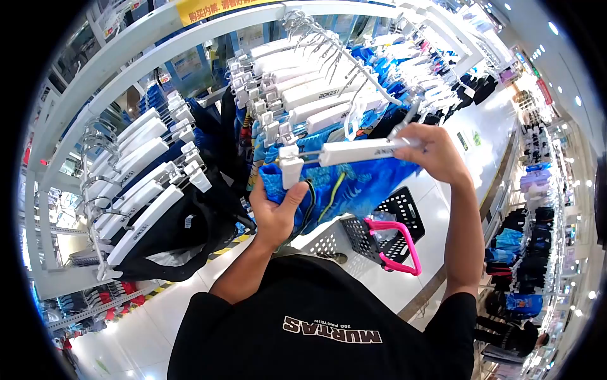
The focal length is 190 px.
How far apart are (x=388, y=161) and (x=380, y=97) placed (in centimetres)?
11.8

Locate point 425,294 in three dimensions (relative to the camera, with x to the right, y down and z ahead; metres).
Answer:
(1.396, 1.158, 1.980)

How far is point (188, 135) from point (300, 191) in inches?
8.13

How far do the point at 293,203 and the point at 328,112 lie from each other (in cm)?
13.6

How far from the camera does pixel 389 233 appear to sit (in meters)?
1.565

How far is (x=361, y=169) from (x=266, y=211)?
161 mm

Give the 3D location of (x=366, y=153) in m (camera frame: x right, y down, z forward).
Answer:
(0.068, -0.066, 0.252)

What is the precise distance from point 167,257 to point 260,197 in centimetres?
30.8

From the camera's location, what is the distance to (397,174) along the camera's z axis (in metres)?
0.379

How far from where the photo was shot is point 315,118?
0.247 meters

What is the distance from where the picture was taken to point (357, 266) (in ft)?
5.625

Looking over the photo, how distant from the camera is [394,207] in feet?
4.932

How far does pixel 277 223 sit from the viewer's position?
0.266m

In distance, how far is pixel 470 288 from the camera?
25.9cm

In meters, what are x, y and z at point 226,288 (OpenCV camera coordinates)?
(-0.175, 0.167, 0.324)

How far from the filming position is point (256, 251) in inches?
11.62

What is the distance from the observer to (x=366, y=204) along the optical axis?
21.38 inches

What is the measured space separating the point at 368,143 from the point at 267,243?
20.5cm
